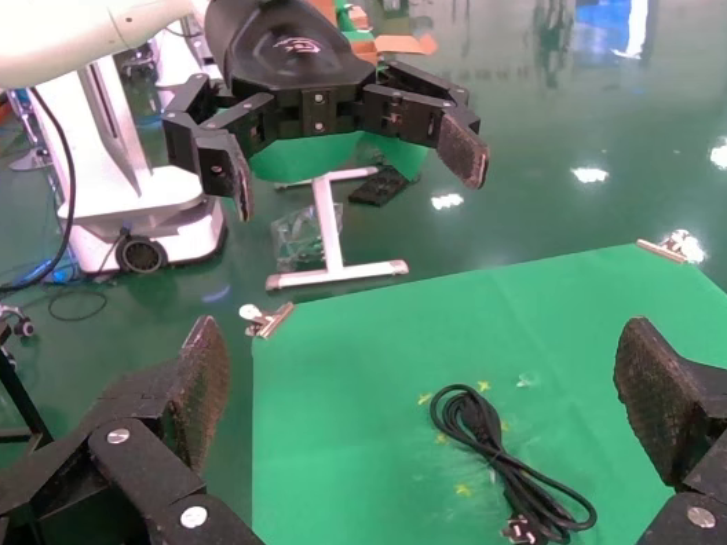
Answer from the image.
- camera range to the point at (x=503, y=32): 205.5 cm
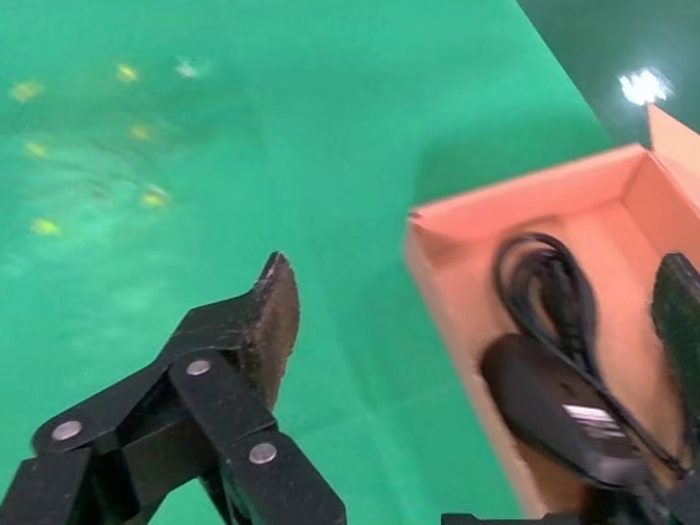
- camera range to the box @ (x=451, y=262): 39.1 cm
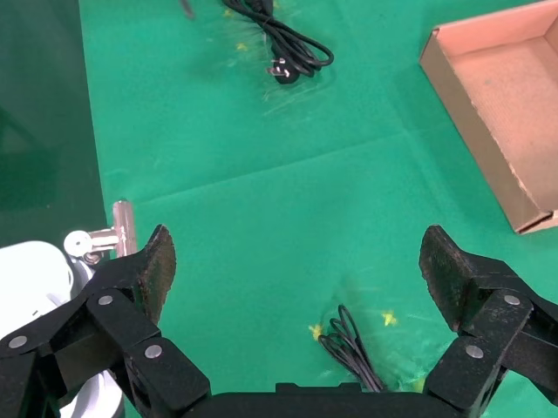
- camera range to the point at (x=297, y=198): 38.2 cm
